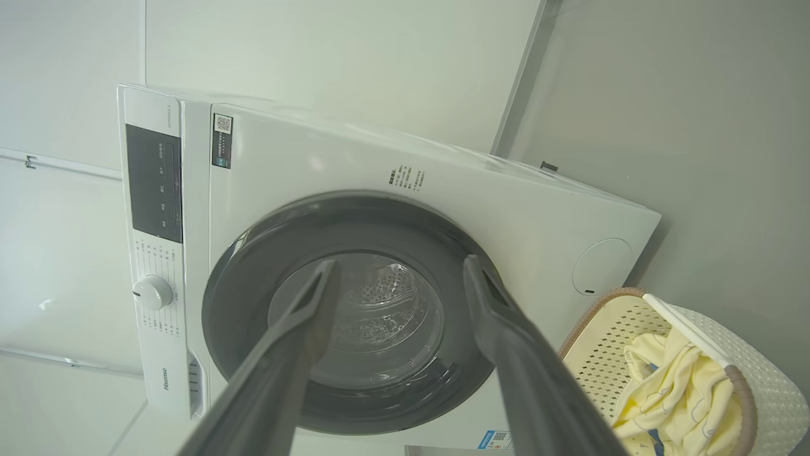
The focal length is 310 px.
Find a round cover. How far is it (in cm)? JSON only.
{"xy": [601, 266], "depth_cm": 52.1}
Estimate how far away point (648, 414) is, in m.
0.386
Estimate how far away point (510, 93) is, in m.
1.033
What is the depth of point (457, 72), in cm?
99.4
